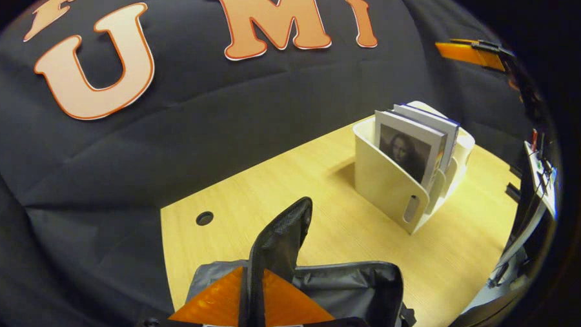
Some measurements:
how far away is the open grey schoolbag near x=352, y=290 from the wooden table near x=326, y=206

267 millimeters

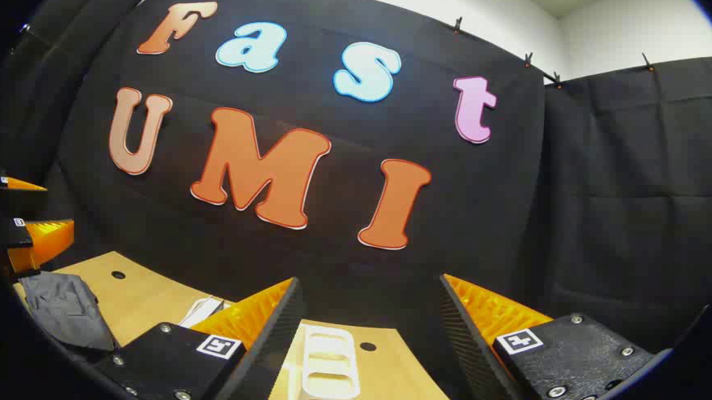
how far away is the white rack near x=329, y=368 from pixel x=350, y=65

911 millimeters

